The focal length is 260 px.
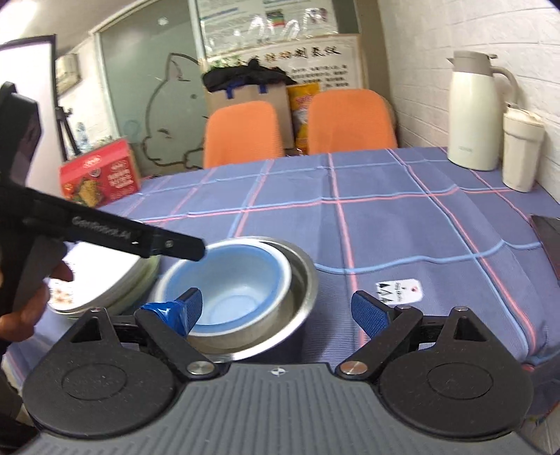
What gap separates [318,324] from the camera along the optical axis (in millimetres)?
207

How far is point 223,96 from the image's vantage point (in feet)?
4.038

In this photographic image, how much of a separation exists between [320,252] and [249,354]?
0.177 metres

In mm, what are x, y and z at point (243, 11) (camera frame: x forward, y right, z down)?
(1097, -210, -1238)

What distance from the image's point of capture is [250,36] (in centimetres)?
119.2

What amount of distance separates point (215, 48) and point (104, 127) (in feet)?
3.575

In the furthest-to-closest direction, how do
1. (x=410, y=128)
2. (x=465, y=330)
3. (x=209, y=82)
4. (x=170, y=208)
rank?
(x=209, y=82) → (x=410, y=128) → (x=170, y=208) → (x=465, y=330)

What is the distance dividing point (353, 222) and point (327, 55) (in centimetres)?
129.3

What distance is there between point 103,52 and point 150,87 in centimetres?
59.5

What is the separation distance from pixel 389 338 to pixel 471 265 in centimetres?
23.3

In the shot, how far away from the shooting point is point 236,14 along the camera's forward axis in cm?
111.2

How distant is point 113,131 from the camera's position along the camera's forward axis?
1.613m

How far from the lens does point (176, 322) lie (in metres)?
0.099

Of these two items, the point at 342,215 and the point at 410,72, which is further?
the point at 410,72

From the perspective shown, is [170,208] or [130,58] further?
[130,58]

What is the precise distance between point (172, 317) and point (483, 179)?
0.538 m

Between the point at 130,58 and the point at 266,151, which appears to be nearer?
the point at 266,151

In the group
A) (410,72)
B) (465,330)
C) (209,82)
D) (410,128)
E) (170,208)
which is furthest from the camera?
(209,82)

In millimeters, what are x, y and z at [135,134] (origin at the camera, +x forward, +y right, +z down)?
(1613, -1059, -681)

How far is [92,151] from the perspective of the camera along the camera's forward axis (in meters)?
0.566

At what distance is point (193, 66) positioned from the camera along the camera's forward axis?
4.388ft

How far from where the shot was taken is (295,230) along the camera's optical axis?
1.123ft

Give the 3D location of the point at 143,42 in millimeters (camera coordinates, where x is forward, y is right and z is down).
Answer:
(1247, -922, -1251)
